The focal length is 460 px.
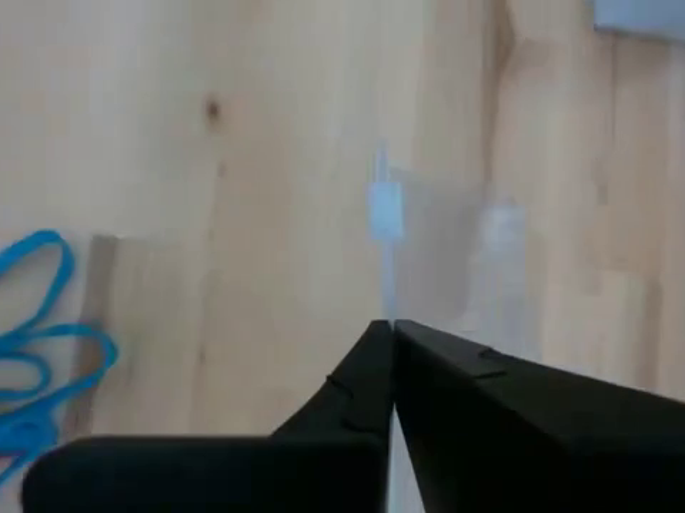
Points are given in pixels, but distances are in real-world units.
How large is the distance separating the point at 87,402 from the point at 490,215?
0.654 ft

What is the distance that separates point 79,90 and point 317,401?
173mm

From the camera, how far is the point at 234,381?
19.1 cm

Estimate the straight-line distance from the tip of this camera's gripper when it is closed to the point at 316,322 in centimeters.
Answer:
9.8

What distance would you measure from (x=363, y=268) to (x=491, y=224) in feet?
0.247

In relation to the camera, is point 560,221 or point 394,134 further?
point 560,221

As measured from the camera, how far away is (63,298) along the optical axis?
17.3cm

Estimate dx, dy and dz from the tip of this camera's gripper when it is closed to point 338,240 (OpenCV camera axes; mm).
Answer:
(-13, -27, 101)

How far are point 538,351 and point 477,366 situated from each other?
19.5 cm

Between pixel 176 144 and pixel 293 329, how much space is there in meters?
0.092

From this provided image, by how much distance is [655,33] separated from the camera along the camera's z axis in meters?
0.281

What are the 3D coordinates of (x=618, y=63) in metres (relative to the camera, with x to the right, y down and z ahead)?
(0.167, -0.117, 0.276)

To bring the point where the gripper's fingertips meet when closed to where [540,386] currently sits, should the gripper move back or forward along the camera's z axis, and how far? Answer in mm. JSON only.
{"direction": "back", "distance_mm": 49}

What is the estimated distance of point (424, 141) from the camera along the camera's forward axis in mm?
228

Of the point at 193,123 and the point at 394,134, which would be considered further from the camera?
the point at 394,134

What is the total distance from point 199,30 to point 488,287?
0.591 feet

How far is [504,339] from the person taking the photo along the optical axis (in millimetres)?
237

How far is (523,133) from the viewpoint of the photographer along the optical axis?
0.248 meters

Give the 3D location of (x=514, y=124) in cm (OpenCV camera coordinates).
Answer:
(9.2, -7.1, 24.7)

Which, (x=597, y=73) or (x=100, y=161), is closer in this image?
(x=100, y=161)

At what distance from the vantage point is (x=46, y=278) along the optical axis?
0.171 metres

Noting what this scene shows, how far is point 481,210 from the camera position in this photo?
9.32 inches

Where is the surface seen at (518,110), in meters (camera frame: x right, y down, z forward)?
(0.095, -0.079, 0.249)

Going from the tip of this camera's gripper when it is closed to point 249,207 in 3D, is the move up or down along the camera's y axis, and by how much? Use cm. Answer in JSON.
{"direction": "up", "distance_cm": 4.0}

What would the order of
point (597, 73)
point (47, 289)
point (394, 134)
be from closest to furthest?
point (47, 289) → point (394, 134) → point (597, 73)

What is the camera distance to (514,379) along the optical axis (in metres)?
0.063

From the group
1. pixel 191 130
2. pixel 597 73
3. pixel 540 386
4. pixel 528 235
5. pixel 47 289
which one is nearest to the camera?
pixel 540 386
